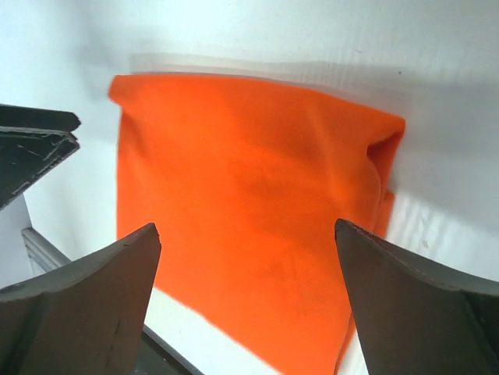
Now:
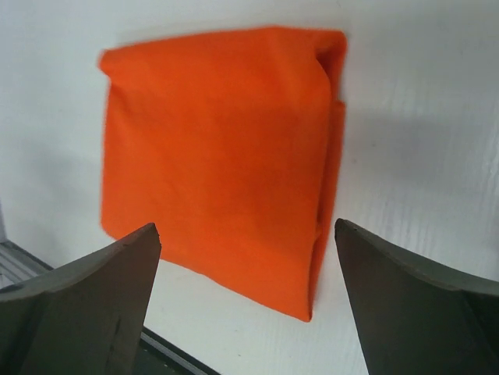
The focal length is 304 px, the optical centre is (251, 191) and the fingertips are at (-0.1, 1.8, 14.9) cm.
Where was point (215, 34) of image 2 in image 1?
[242, 83]
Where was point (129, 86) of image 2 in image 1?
[143, 120]
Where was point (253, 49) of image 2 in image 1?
[288, 115]
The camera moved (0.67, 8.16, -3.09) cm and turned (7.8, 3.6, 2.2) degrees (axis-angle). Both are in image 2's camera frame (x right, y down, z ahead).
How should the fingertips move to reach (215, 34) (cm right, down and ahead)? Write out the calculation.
In image 1: (242, 83)
Lens distortion: small
Corrected for the turn = (242, 83) rotated by (-7.8, -3.6, -2.2) degrees = (220, 128)
Shift in y = 128 - 34 = 94 px
Pixels from centre = 128 - 191 = -63 px
Depth = (focal length · move down - pixels from centre · move ahead) / shift = (304 · 8.16 - (-63) · (-3.09)) / 94 = (2480.64 - 194.67) / 94 = 2285.97 / 94 = 24.3 cm
Right of the camera ≈ -2.9 cm
Down from the camera ≈ -12.7 cm
From the fingertips = (right, down, depth) - fingertips = (-2.9, -12.7, 24.3) - (-0.1, 1.8, 14.9) = (-2.8, -14.5, 9.4) cm
Between the fingers? no
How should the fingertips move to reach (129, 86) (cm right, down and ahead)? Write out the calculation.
In image 1: (143, 120)
Lens distortion: small
Corrected for the turn = (143, 120) rotated by (-7.8, -3.6, -2.2) degrees = (122, 166)
Shift in y = 166 - 86 = 80 px
Pixels from centre = 166 - 191 = -25 px
Depth = (focal length · move down - pixels from centre · move ahead) / shift = (304 · 8.16 - (-25) · (-3.09)) / 80 = (2480.64 - 77.25) / 80 = 2403.39 / 80 = 30.0 cm
Right of the camera ≈ -12.2 cm
Down from the camera ≈ -10.5 cm
From the fingertips = (right, down, depth) - fingertips = (-12.2, -10.5, 30.0) - (-0.1, 1.8, 14.9) = (-12.1, -12.3, 15.1) cm
Between the fingers? no
